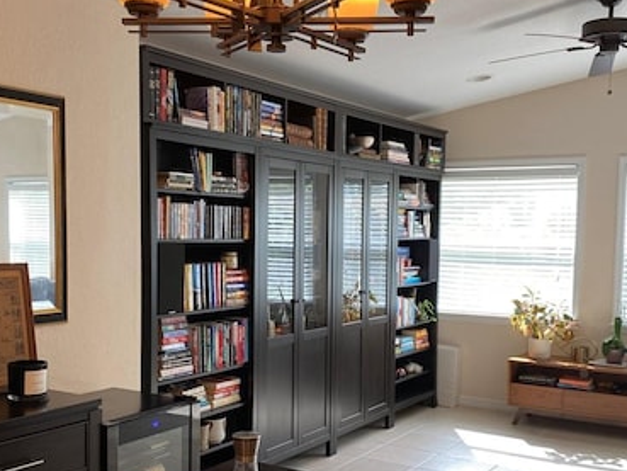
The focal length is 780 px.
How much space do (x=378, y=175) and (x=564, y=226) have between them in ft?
5.74

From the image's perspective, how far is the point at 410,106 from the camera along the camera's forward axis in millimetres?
6339

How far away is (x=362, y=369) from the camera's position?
545cm

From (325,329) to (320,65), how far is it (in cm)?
164

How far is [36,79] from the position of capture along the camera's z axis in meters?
3.06

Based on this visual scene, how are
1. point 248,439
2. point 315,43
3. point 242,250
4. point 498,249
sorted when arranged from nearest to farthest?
point 248,439
point 315,43
point 242,250
point 498,249

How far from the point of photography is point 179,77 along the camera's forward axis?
416 cm

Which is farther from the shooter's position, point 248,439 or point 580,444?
point 580,444

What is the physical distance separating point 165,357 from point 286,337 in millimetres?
970

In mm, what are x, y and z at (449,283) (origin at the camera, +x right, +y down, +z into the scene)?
(1180, 416, 6761)

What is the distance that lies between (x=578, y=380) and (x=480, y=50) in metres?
2.59

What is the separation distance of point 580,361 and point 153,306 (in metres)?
3.69

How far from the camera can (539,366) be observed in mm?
5959

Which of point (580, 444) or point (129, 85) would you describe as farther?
point (580, 444)

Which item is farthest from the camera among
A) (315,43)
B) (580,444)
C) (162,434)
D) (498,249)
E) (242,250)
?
(498,249)

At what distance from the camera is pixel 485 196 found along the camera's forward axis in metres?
6.61

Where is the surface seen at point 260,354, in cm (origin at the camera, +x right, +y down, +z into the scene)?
(-30, 68, 444)

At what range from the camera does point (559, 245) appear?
20.6ft

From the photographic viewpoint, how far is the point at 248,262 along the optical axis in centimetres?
442

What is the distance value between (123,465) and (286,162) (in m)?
2.27

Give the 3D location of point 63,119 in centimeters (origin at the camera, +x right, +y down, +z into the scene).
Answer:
(-100, -46, 317)

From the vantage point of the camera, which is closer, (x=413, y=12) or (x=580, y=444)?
(x=413, y=12)

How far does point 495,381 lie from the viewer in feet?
21.2
